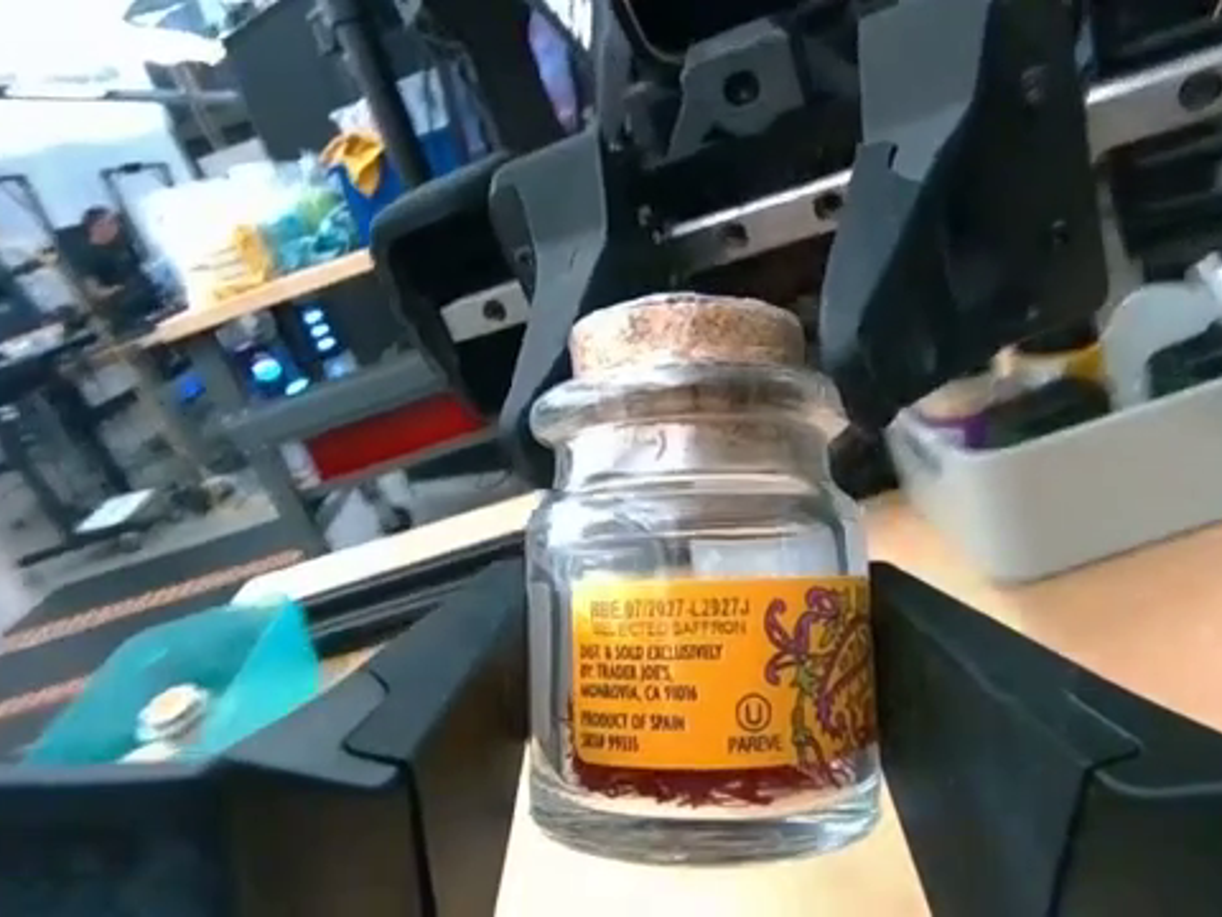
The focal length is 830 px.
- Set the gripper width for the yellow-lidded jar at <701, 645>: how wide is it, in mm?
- About 36 millimetres, judging by the image.
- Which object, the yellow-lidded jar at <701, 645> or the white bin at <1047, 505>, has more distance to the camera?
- I'd go with the white bin.
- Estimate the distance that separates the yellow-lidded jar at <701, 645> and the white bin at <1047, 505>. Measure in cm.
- They're about 37.2 centimetres apart.
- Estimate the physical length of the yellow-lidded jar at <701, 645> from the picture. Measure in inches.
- Somewhere around 2.3 inches.
